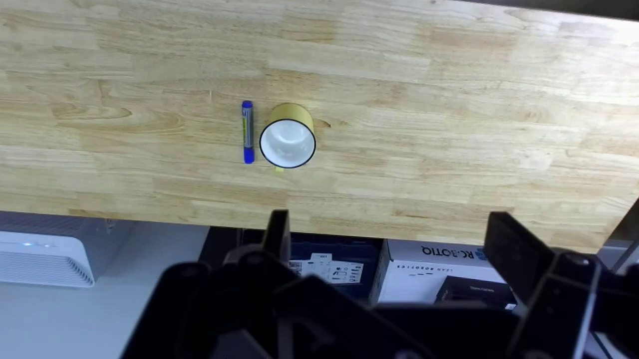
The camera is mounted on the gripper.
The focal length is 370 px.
### camera to the upright cup at column 288, row 145 distance pls
65.0 cm

### If I'm looking through this camera, how far away is the desk at column 464, row 125?
70.2 cm

### What's the range from the camera to the spot at pixel column 241, row 26?
59.9 cm

### If you measured straight from the desk at column 464, row 125 to the spot at pixel column 410, row 97 with a ruler, what would you get?
12.5 cm

### What distance is the spot at pixel column 490, row 178 from the camera at?
77.1 cm

### Please verify whether the lens is less than 50 cm from the spot at pixel column 45, row 340. (yes/no)
no

### Is the spot at pixel column 410, row 97 out past 40 cm from the camera? (yes/no)
yes

### how far is it the upright cup at column 288, row 145 to the spot at pixel column 241, row 26
20.9 cm

